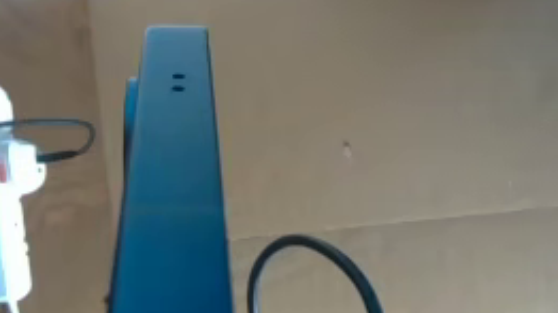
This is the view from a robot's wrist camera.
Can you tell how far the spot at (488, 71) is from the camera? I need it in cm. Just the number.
98.2
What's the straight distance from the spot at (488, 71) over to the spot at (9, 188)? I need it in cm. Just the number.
65.4
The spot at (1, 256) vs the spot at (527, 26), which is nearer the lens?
spot at (1, 256)
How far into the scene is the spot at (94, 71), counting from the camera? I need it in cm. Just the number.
104.7
